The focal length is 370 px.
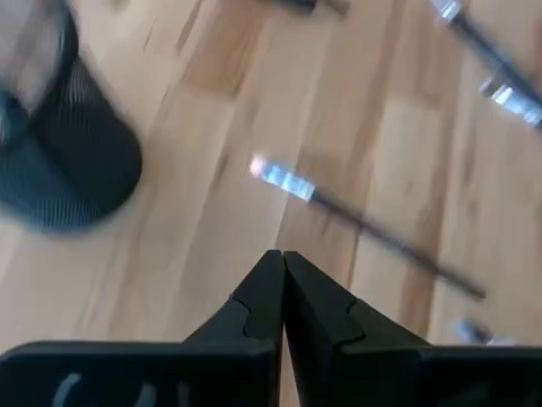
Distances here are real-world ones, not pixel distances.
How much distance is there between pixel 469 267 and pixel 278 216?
0.350ft

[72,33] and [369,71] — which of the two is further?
[369,71]

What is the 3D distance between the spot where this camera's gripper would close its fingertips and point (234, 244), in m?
0.09

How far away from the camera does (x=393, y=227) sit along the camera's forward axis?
0.20m

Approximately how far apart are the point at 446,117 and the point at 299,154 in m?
0.10

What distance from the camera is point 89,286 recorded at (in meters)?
0.18

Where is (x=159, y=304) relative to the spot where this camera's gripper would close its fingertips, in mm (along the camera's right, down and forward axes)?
(-62, 32, 75)

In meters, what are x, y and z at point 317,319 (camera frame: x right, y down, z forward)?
(0.009, 0.022, 0.068)

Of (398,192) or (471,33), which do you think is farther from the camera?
(471,33)

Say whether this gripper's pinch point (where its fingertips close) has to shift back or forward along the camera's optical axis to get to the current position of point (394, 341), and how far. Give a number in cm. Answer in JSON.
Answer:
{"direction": "back", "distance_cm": 5.0}

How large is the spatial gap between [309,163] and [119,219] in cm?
11.1

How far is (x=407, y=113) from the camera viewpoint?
0.23 metres

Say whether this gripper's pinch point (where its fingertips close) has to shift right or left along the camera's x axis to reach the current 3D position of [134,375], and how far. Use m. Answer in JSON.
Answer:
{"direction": "left", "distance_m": 0.018}

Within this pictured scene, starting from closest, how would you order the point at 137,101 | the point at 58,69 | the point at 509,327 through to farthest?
the point at 58,69, the point at 509,327, the point at 137,101

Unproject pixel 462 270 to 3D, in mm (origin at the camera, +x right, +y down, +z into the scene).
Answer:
(103, 36, 200)

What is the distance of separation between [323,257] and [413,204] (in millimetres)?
61

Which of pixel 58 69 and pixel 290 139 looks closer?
pixel 58 69

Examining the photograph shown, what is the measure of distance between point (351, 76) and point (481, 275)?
0.451 ft

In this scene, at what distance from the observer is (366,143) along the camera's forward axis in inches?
8.61

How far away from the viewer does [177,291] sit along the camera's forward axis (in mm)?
187

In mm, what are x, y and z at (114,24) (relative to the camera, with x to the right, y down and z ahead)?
(-101, -116, 231)

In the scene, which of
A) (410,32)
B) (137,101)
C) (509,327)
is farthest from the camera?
(410,32)

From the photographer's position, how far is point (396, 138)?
221 mm

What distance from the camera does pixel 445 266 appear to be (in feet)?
0.66

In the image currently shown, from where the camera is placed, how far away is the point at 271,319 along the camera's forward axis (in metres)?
0.07

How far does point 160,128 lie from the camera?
21.3 cm
